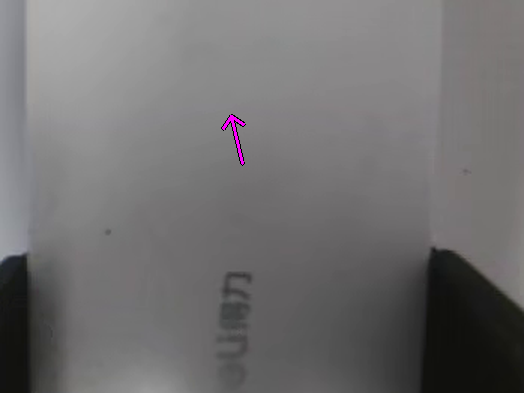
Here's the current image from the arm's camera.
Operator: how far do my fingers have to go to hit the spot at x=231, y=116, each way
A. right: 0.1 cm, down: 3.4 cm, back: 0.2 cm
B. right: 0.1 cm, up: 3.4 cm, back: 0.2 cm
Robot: B.
